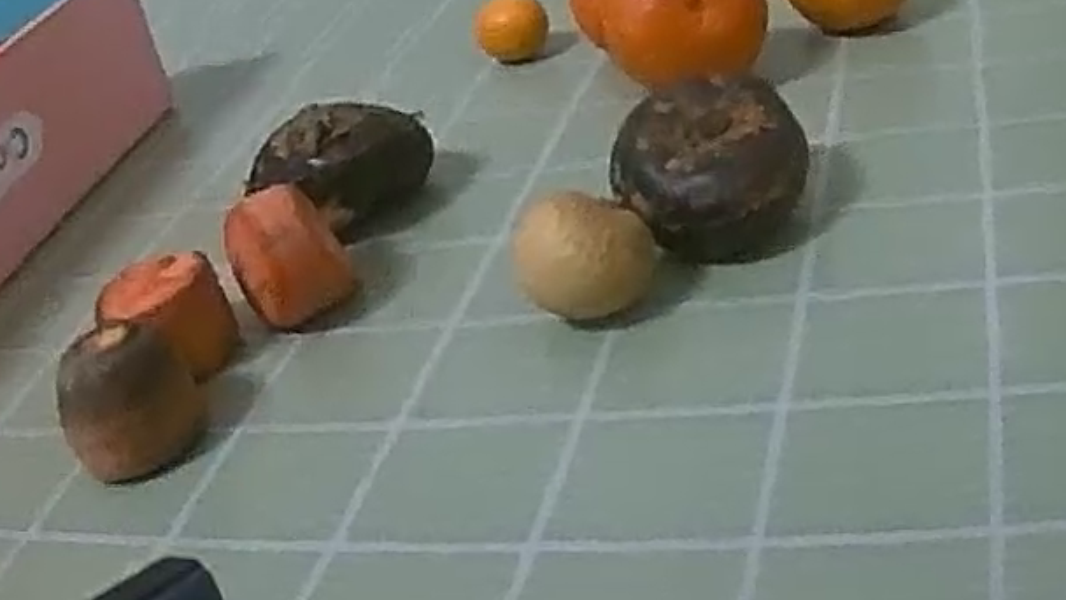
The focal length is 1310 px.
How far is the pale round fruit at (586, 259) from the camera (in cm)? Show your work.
Physical span ≈ 2.8 cm
Endpoints: (515, 236), (651, 281)
Span in pixels = sqrt((651 - 515)^2 + (281 - 236)^2) = 143 px
Depth = focal length * physical span / span in pixels = 1310 * 2.8 / 143 = 25.7 cm
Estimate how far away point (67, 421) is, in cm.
24.2
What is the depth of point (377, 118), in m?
0.314
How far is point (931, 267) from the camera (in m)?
0.248
